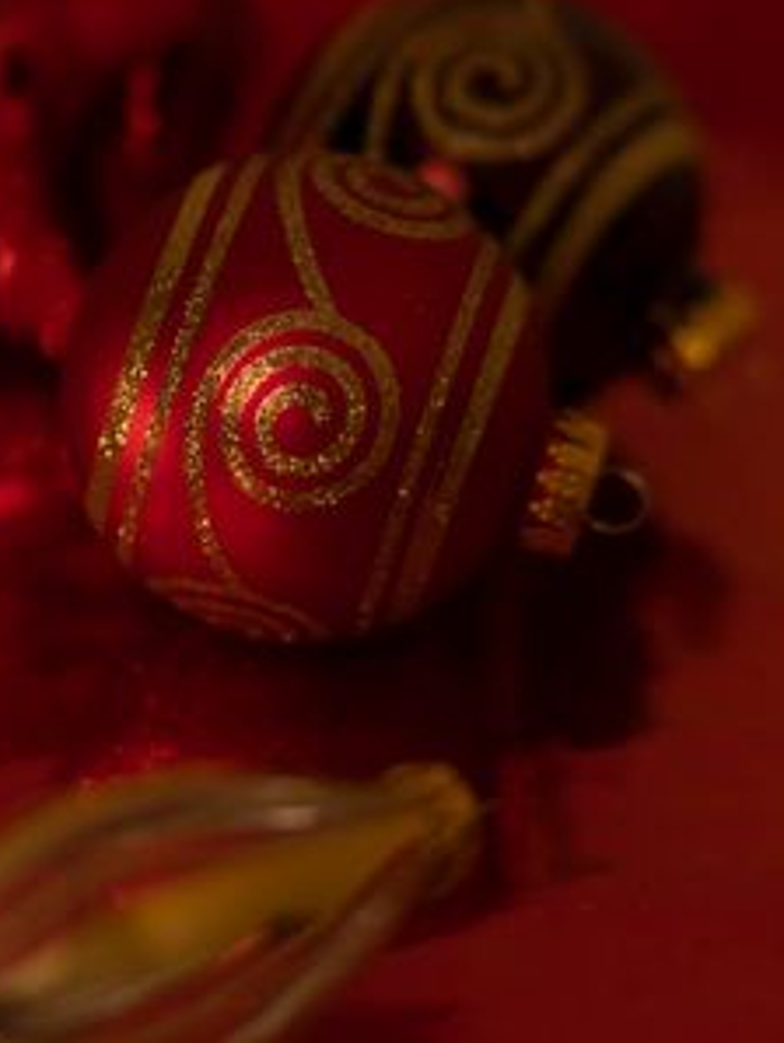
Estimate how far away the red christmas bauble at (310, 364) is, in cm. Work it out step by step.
Opposite edges: (313, 147), (313, 643)
True span ≈ 5.8 cm
Span in pixels = 643 - 147 = 496 px
Focal length ≈ 6300 px
Depth = focal length × true span / span in pixels = 6300 × 5.8 / 496 = 73.7 cm
